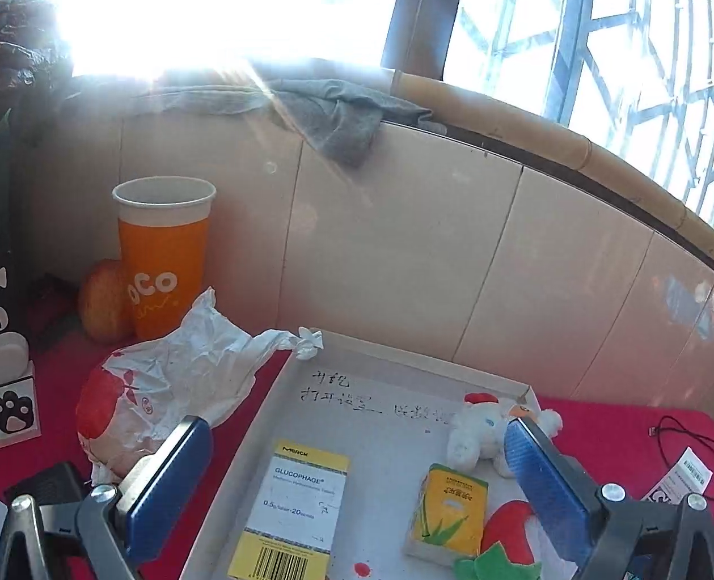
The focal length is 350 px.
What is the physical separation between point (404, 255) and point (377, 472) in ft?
0.639

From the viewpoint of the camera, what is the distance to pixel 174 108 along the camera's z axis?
0.262 m

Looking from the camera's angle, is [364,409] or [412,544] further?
[364,409]

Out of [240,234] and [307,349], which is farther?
[240,234]

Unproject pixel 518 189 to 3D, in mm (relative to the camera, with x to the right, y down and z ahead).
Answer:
(150, -96, 292)

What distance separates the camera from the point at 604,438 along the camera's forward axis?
0.331 m

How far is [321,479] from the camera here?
216mm

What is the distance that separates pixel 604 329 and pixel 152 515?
1.504ft

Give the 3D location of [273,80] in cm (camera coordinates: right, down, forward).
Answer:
(-7.6, -19.3, 27.4)

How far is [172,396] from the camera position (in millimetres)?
179

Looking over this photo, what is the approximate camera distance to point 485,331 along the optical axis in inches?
14.09

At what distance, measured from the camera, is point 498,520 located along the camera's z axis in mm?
199

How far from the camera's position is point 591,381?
385 mm

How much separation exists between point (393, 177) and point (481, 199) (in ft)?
0.272

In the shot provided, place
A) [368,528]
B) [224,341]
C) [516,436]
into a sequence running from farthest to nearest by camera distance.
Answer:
[368,528], [224,341], [516,436]

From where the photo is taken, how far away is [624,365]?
374 mm

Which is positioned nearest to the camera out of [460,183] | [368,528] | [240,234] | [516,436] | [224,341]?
[516,436]

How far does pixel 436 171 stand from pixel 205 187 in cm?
20.1

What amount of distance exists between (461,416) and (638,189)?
0.347 m

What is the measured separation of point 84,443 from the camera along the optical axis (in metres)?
0.156

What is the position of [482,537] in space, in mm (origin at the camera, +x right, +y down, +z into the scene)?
(89, 172, 188)

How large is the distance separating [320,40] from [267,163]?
24.5 centimetres

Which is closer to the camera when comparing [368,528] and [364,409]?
[368,528]
